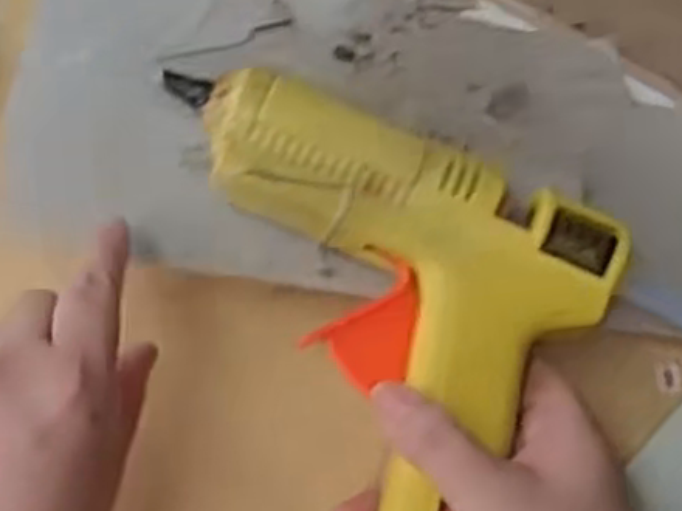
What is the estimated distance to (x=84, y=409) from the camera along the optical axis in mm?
333

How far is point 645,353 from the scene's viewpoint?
47.5 centimetres

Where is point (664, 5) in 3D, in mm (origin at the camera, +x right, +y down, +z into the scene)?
(168, -131, 617)

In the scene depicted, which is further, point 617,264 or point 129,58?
point 129,58

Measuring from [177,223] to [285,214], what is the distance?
2.42 inches

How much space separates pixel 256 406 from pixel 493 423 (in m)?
0.105

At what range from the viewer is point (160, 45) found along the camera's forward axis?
1.549 feet

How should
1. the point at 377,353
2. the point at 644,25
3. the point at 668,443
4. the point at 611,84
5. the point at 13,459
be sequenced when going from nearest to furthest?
the point at 13,459
the point at 377,353
the point at 668,443
the point at 611,84
the point at 644,25

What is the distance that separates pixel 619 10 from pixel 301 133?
293 mm

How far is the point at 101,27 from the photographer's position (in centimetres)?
47.0

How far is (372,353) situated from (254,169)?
8.0 centimetres

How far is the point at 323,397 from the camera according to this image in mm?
454

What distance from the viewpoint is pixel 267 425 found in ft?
1.468

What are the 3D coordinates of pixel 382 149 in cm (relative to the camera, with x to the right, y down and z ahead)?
(1.5, -3.9, 41.6)

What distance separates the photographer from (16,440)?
32.2cm

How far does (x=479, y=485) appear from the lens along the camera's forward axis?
1.202 feet

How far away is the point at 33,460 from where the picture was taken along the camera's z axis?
0.322m

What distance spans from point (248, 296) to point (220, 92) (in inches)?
3.89

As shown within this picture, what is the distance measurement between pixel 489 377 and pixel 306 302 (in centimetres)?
10.5

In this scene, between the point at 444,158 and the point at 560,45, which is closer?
the point at 444,158

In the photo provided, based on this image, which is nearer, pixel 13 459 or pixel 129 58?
pixel 13 459

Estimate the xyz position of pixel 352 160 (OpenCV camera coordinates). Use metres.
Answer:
(0.004, -0.035, 0.412)

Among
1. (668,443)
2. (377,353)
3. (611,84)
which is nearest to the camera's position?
(377,353)
